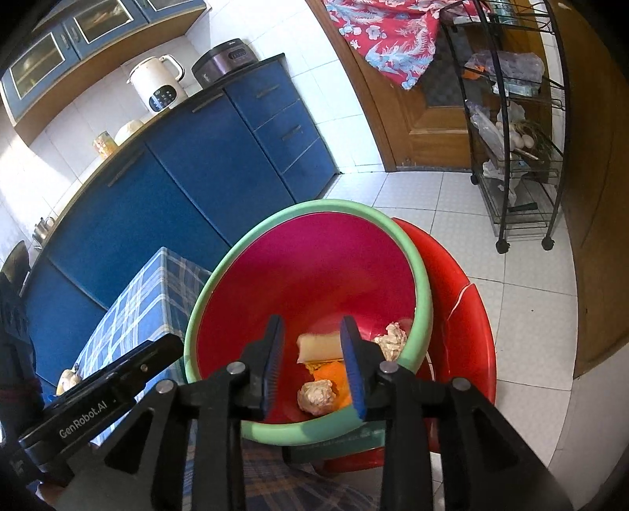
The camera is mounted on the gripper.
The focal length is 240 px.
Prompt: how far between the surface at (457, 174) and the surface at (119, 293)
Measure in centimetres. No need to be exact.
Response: 143 cm.

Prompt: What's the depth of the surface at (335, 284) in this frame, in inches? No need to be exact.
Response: 14 in.

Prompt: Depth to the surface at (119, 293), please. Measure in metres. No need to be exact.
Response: 0.57 m.

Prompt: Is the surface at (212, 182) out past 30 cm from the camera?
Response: Yes.

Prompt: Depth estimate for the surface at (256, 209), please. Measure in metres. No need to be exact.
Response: 0.95 m.

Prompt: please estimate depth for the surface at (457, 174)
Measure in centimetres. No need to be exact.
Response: 94 cm.

